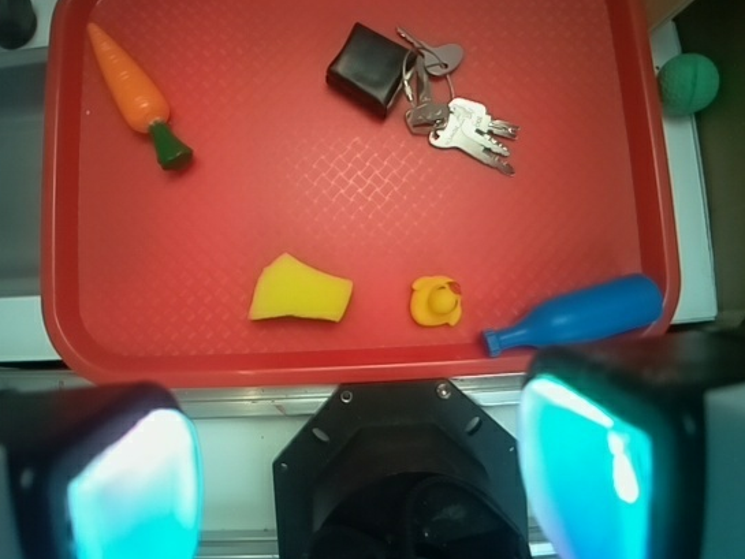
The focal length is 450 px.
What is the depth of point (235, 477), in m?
0.301
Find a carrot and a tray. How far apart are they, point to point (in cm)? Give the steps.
Carrot: pixel (131, 81), depth ~ 29.7 cm
Tray: pixel (290, 211), depth ~ 30.5 cm
Offset across the image ~ 13.9 cm
Depth offset = 30.5 - 29.7 = 0.8 cm
Straight-line distance = sqrt(offset across the image**2 + depth offset**2) = sqrt(13.9**2 + 0.8**2) = 13.9 cm
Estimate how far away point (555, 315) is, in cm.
28.2
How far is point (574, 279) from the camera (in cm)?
30.6
